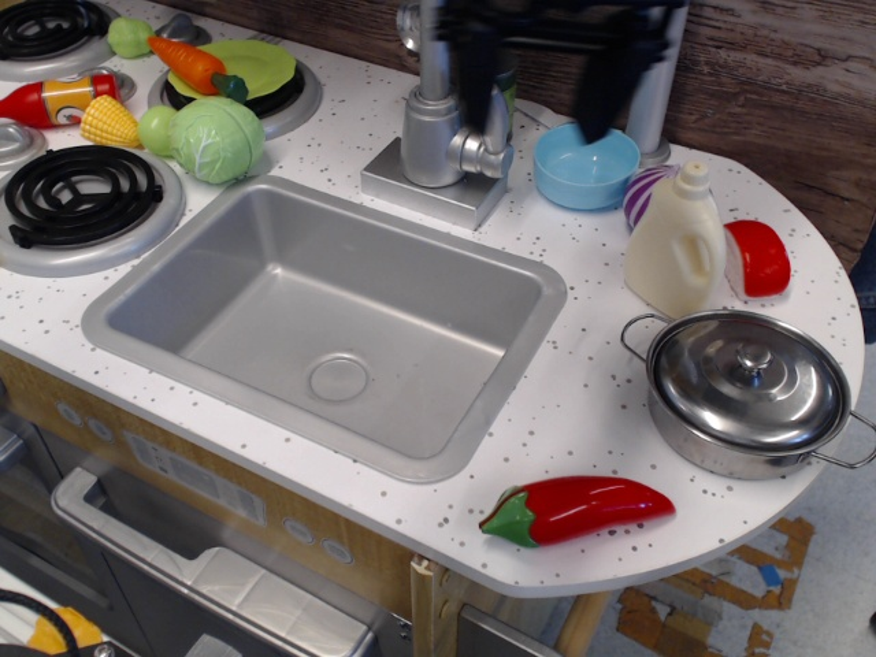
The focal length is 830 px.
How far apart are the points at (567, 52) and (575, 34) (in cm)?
0.8
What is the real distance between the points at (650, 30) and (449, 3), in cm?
8.5
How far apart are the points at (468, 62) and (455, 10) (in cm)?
2.2
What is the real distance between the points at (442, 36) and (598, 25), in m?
0.067
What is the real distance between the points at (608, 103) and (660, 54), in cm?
2.9
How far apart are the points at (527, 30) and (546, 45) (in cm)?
1.1
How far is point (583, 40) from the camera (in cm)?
34.5
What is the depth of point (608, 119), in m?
0.366
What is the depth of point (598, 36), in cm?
34.4
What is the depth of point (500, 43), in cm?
34.2
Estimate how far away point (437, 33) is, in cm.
33.6
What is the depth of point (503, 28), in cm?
33.7
